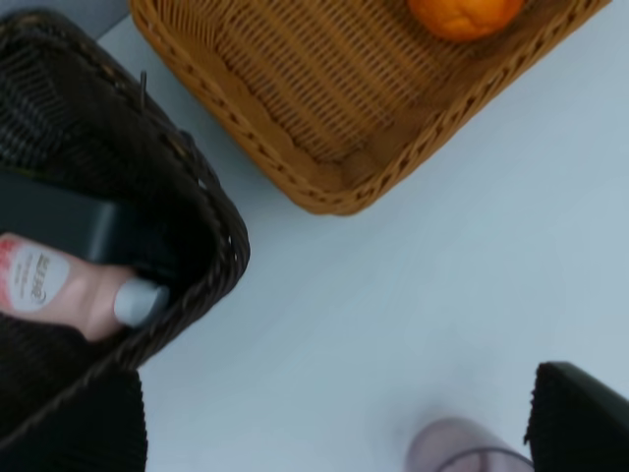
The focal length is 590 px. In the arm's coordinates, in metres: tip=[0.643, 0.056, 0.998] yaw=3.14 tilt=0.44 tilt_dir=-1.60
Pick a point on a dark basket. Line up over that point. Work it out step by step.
Dark basket: pixel (82, 125)
Where the gripper would land: (320, 300)
Gap right in the image ≈ -0.151 m
Gap up in the image ≈ 0.115 m
Image right, in the arm's axes = (cos(yaw), sin(yaw)) = (cos(3.14), sin(3.14)) = (-1.000, 0.002)
Image up, in the arm's axes = (-sin(yaw), cos(yaw)) = (-0.002, -1.000)
Move = gap right * image right + gap up * image up = -0.151 * (-1.000, 0.002) + 0.115 * (-0.002, -1.000) = (0.151, -0.115) m
Goal = tip + move = (0.643, 0.056) + (0.151, -0.115) = (0.794, -0.059) m
Distance to move = sqrt(0.151^2 + (-0.115)^2) = 0.190 m
Lined up already (within 0.02 m)? 0.190 >= 0.02, so no
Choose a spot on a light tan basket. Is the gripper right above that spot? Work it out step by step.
Light tan basket: pixel (339, 93)
Where the gripper would land: (320, 300)
Gap right in the image ≈ 0.015 m
Gap up in the image ≈ 0.136 m
Image right, in the arm's axes = (cos(yaw), sin(yaw)) = (cos(3.14), sin(3.14)) = (-1.000, 0.002)
Image up, in the arm's axes = (-sin(yaw), cos(yaw)) = (-0.002, -1.000)
Move = gap right * image right + gap up * image up = 0.015 * (-1.000, 0.002) + 0.136 * (-0.002, -1.000) = (-0.015, -0.136) m
Goal = tip + move = (0.643, 0.056) + (-0.015, -0.136) = (0.628, -0.080) m
Distance to move = sqrt((-0.015)^2 + (-0.136)^2) = 0.137 m
Lined up (within 0.02 m)? 0.137 >= 0.02, so no
